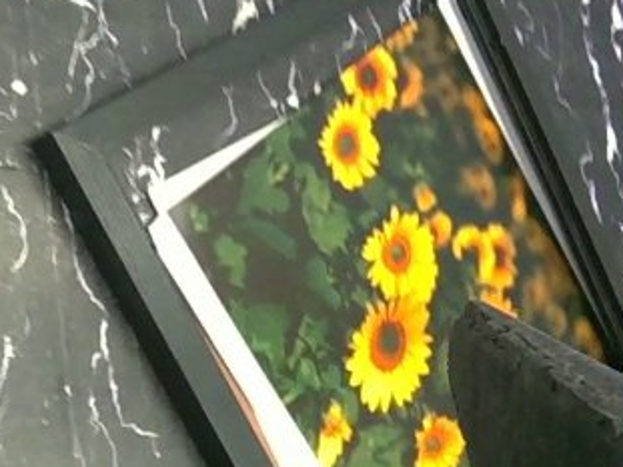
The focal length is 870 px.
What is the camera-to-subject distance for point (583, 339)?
0.66 metres

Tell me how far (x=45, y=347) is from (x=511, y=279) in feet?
1.11

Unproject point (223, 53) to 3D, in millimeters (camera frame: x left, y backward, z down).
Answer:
(50, -479, -101)

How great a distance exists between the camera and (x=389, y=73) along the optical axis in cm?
56.1

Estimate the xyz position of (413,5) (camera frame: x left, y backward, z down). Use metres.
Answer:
(-0.066, -0.587, -0.153)

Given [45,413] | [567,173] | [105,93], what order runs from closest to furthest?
[45,413], [105,93], [567,173]

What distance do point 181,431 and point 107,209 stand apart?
121 millimetres

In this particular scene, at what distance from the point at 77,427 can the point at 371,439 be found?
186mm

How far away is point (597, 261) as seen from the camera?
2.168 ft

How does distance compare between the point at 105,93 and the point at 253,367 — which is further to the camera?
the point at 253,367

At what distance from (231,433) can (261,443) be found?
22mm

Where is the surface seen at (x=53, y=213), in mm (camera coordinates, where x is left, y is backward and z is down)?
(125, -408, -10)

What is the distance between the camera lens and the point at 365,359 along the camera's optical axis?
20.54 inches

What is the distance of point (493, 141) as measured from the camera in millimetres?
621

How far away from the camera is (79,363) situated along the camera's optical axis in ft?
1.34

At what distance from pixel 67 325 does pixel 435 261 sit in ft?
0.84

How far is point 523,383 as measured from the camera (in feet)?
0.40

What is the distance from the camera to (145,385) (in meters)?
0.43

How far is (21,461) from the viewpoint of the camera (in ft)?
1.27

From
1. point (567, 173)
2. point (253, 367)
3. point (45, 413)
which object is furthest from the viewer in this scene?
point (567, 173)

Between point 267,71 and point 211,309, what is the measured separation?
145mm

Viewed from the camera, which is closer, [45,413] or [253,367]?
[45,413]
